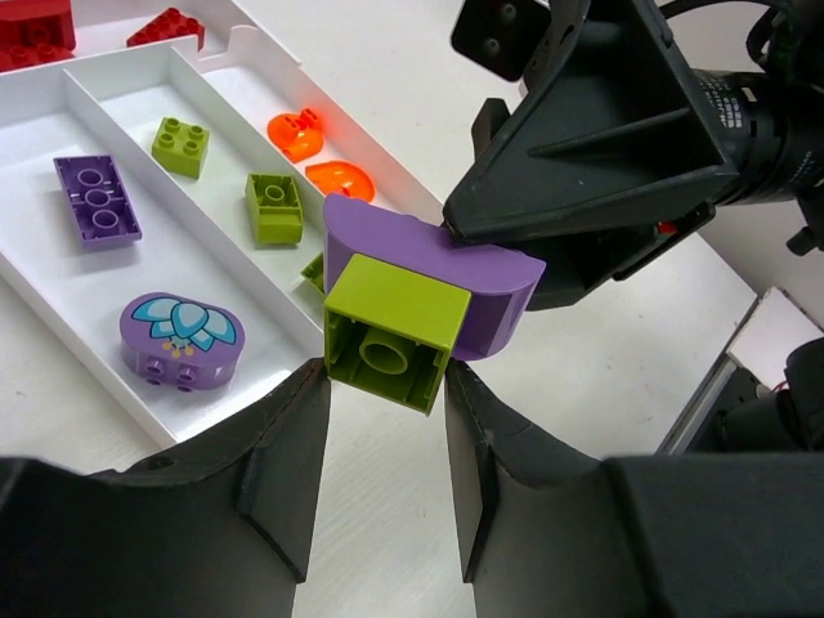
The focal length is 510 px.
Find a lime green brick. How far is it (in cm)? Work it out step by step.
Pixel: (393, 321)
Endpoints: (326, 309), (451, 353)
Span in pixels = sqrt((451 - 326)^2 + (353 - 309)^2) = 133 px
True span ≈ 3.2 cm
Depth = focal length * true span / span in pixels = 510 * 3.2 / 133 = 12.3 cm
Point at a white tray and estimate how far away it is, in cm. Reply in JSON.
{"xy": [112, 83], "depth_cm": 35.5}
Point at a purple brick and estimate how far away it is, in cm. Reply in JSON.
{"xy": [90, 179], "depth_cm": 30.7}
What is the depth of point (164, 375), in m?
0.269
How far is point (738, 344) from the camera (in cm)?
54.1
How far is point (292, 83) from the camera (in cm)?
42.6
